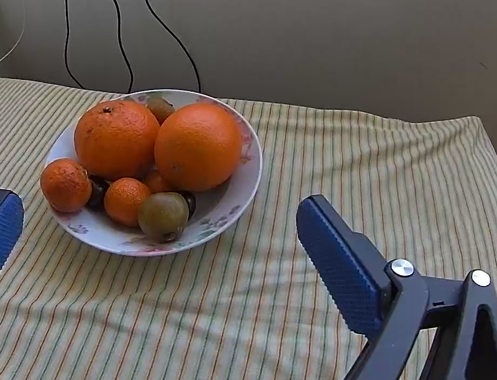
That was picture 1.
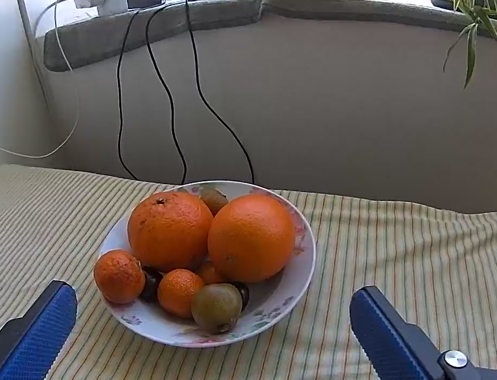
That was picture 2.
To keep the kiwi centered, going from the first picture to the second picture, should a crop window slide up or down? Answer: Down
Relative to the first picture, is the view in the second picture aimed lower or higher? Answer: Higher
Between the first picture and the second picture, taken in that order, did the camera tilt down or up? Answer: Up
